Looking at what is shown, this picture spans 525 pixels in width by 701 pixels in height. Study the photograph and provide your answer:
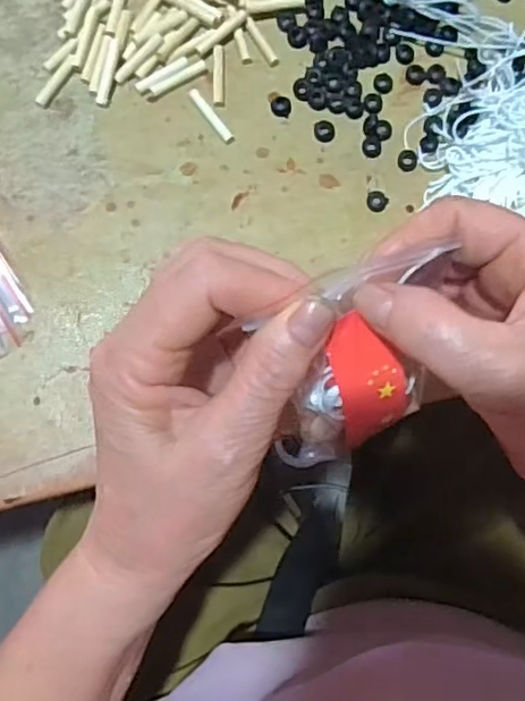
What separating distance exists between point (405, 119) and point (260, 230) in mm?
96

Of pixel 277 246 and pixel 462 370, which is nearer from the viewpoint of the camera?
pixel 462 370

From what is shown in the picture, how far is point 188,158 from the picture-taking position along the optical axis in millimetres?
327

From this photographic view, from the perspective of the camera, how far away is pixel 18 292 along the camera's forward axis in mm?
313

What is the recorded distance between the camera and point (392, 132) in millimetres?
329

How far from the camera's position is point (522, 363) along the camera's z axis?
0.645ft

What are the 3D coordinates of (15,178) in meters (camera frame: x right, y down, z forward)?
(-0.117, -0.082, 0.322)

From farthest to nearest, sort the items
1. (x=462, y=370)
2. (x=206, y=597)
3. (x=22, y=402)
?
(x=206, y=597) → (x=22, y=402) → (x=462, y=370)

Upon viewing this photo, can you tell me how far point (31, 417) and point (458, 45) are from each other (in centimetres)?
28.4

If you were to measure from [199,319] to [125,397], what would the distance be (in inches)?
1.41

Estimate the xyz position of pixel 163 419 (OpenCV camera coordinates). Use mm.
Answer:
(-32, 23, 219)

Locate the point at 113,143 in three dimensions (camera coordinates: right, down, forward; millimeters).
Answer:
(-72, -101, 327)

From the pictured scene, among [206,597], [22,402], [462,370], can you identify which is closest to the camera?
[462,370]

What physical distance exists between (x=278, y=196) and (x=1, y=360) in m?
0.151

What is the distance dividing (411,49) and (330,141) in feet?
0.218

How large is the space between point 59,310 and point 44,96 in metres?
0.105

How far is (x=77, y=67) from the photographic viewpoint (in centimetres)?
32.6

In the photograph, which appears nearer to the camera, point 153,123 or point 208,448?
point 208,448

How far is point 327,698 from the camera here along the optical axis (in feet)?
0.966

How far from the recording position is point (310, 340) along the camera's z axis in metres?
0.212

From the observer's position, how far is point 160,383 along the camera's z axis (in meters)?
0.217

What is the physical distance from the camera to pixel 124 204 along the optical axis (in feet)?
1.056

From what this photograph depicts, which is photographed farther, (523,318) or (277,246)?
(277,246)
